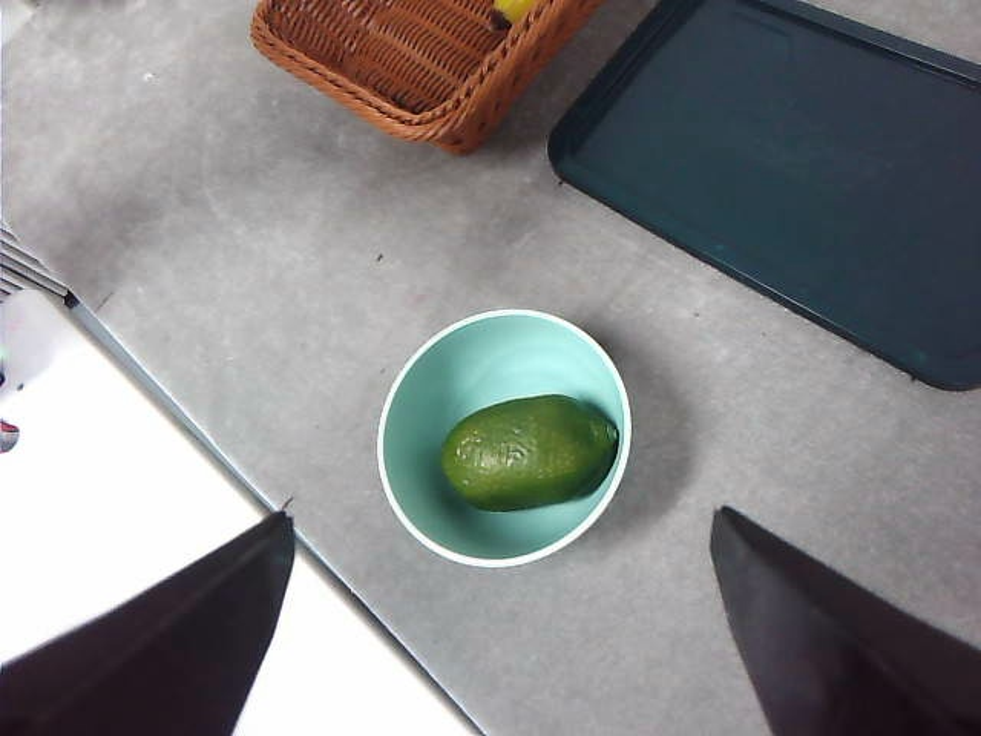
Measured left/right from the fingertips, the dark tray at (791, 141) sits 15.7 centimeters to the right.
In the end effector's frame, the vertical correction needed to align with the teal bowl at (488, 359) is 5.4 centimeters down.
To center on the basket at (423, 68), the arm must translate left.
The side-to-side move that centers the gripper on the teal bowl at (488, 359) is 0.8 centimeters to the left.
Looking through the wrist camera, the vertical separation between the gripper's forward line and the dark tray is 4.9 centimeters up.
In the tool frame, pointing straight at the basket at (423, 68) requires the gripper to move up.
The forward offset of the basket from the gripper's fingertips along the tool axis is 40.0 centimeters.
